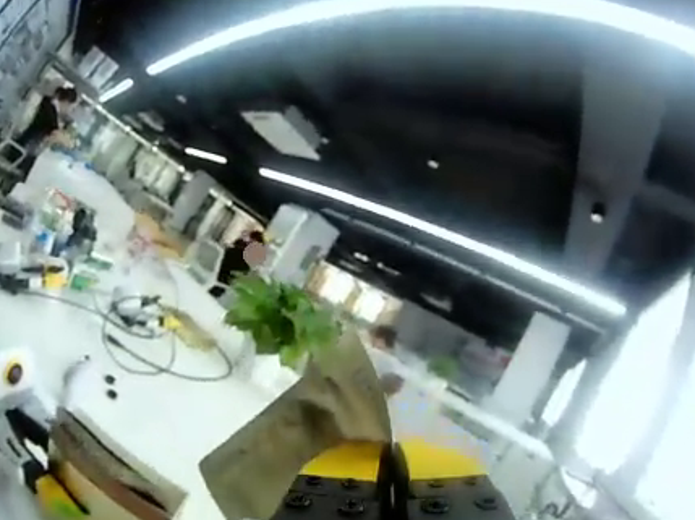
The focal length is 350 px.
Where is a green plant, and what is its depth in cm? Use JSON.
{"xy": [285, 323], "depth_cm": 89.7}
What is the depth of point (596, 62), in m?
1.39
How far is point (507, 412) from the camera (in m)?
5.22
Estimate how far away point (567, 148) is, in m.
2.24
